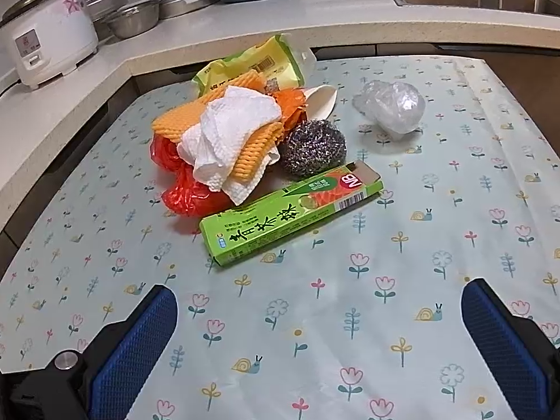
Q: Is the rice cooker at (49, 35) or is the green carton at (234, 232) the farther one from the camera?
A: the rice cooker
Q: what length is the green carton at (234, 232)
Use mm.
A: approx. 172 millimetres
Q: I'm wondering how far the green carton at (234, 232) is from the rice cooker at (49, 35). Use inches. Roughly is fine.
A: approx. 28 inches
